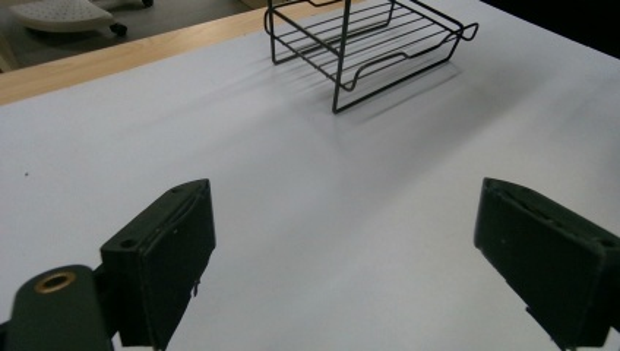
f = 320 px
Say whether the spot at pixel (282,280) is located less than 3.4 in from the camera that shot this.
No.
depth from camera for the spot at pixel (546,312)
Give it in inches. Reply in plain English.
2.8 in, roughly.
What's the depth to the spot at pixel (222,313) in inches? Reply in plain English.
7.5 in from the camera.
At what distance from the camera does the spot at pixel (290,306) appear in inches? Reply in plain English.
7.7 in from the camera.
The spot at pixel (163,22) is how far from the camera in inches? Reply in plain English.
The depth is 64.5 in.
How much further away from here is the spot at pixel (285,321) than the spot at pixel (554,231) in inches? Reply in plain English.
4.9 in.
